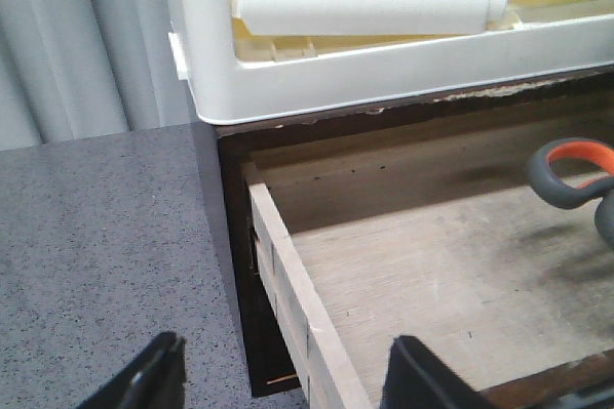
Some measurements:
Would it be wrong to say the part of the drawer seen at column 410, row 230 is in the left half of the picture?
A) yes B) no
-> A
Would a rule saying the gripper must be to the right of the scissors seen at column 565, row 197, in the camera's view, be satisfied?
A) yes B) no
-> B
